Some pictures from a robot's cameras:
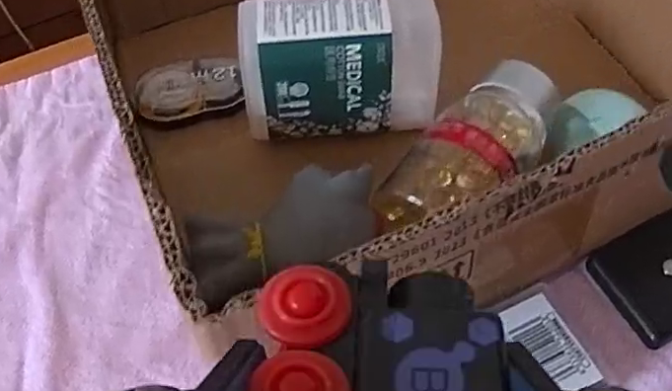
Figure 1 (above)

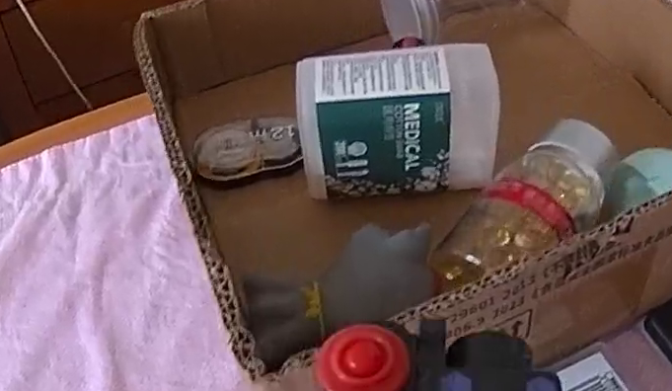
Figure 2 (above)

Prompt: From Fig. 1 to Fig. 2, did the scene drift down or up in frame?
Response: down

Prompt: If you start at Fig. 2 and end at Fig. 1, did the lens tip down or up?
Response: down

